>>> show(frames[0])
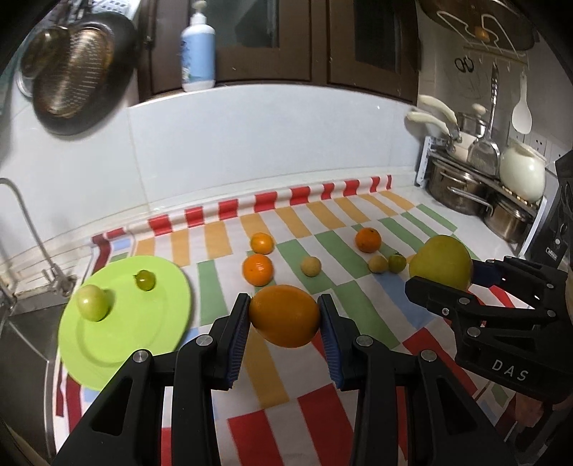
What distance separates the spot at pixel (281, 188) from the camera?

42.3 centimeters

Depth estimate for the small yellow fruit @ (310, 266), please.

28.3 centimeters

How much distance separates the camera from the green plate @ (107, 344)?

18.0 centimeters

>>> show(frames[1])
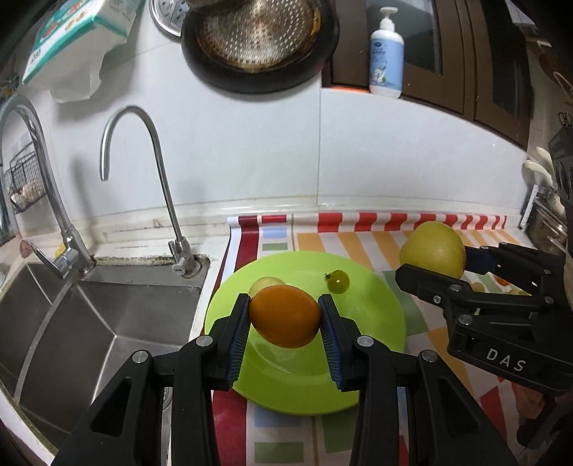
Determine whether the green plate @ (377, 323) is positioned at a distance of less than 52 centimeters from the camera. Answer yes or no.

yes

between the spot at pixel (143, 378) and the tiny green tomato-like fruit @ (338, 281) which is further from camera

the tiny green tomato-like fruit @ (338, 281)

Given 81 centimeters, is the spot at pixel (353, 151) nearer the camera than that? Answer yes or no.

yes

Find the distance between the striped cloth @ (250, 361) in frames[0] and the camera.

19.4 centimeters

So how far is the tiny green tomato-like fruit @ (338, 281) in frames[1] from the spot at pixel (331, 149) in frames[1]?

20.8 centimeters

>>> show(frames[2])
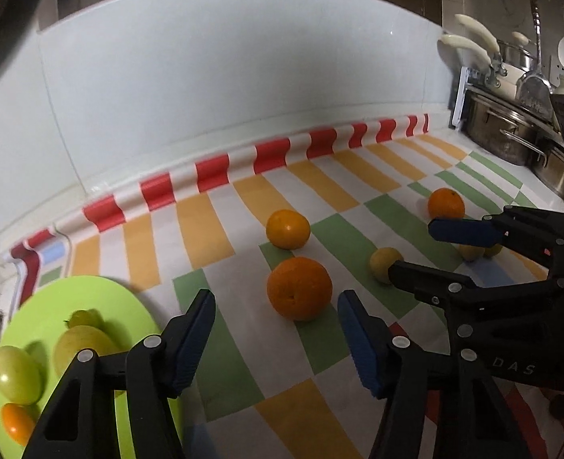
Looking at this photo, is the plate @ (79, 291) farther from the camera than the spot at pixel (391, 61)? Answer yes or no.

no

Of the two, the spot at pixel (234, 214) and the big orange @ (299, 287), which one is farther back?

the spot at pixel (234, 214)

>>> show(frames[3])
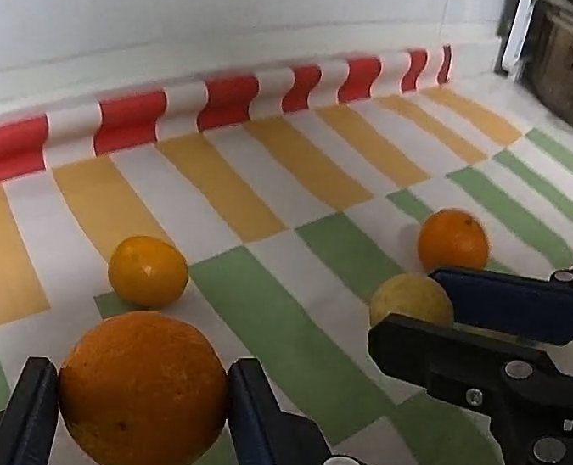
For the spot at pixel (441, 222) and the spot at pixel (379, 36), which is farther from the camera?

the spot at pixel (379, 36)

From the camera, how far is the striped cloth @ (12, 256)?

23.2 centimeters

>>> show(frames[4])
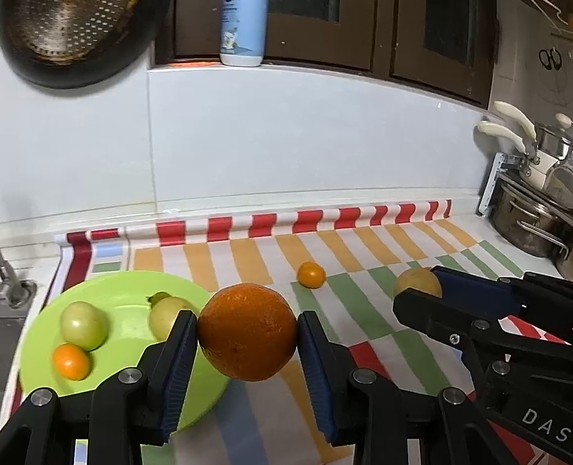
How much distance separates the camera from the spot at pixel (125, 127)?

33.4 centimeters

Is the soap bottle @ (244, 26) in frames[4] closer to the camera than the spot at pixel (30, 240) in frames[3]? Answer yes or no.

no

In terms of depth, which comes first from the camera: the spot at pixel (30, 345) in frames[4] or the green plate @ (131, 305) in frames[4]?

the spot at pixel (30, 345) in frames[4]

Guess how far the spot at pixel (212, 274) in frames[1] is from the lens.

30.6 centimeters

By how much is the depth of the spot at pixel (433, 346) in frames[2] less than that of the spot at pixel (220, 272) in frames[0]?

16.7 centimeters

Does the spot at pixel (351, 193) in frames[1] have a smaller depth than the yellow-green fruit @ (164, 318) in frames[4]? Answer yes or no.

no

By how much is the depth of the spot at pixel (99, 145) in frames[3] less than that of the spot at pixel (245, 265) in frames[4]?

9.3 centimeters

